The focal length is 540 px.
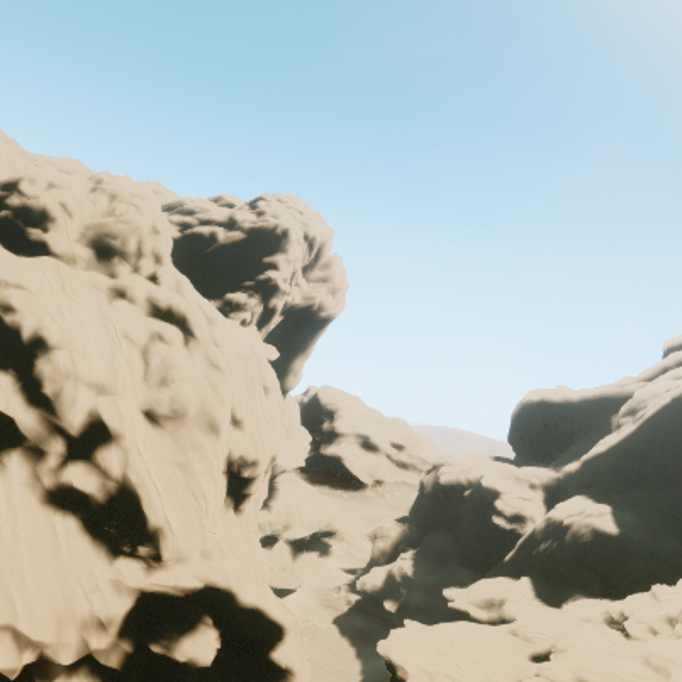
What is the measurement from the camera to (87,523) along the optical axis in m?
26.6

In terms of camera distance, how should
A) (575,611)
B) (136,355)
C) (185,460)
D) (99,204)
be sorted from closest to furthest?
(185,460)
(136,355)
(99,204)
(575,611)

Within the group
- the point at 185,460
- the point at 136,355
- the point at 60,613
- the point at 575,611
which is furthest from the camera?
the point at 575,611

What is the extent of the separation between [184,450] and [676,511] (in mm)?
50041

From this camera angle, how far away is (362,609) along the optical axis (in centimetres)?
6603

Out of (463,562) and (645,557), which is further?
(463,562)

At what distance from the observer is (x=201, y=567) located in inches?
1043

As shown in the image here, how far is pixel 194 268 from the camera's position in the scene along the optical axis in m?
53.0

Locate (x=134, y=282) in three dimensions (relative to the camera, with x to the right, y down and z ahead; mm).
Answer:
(-14322, -4182, 37395)

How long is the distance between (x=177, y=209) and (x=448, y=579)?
50.2 m

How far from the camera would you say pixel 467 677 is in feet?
111

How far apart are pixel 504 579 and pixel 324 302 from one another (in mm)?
35602

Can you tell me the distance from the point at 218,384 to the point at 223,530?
848 centimetres

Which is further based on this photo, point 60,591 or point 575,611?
point 575,611

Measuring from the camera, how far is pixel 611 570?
51676 millimetres

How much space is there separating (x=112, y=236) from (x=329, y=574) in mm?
57902

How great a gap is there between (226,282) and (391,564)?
132ft

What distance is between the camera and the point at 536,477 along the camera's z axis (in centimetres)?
6956

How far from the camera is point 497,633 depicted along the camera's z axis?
42.4m

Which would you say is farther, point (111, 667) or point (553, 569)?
point (553, 569)

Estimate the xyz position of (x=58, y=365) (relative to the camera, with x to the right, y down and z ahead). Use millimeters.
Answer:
(-14906, 1186, 28772)

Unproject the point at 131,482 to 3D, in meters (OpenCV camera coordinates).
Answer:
(-10.53, 6.98, 27.87)

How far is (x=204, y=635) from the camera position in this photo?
973 inches
